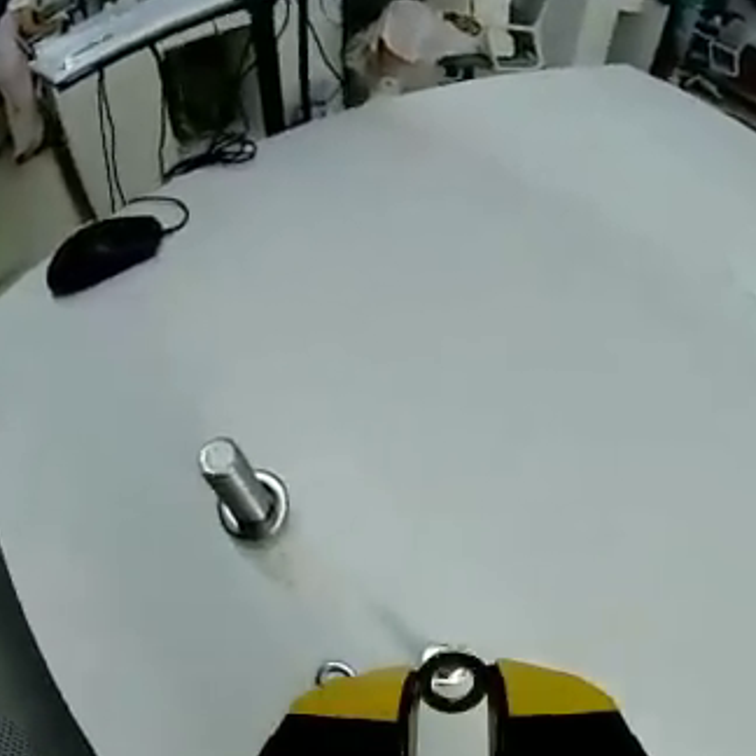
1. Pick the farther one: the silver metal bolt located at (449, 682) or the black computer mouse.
black computer mouse
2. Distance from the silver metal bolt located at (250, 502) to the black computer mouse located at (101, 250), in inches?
11.2
